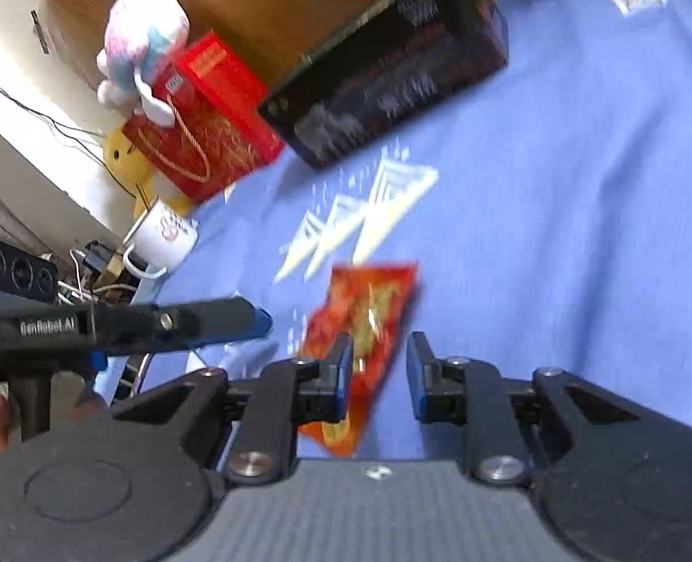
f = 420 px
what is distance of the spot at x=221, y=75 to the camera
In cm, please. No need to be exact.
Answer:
around 50 centimetres
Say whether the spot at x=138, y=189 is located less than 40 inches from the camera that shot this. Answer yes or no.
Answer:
yes
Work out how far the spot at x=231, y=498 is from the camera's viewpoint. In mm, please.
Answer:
around 52 millimetres
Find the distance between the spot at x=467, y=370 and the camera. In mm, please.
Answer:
around 95 millimetres
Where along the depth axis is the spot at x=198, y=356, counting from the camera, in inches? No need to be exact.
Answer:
around 12 inches
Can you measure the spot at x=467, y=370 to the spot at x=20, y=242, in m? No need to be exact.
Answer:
around 1.35 metres
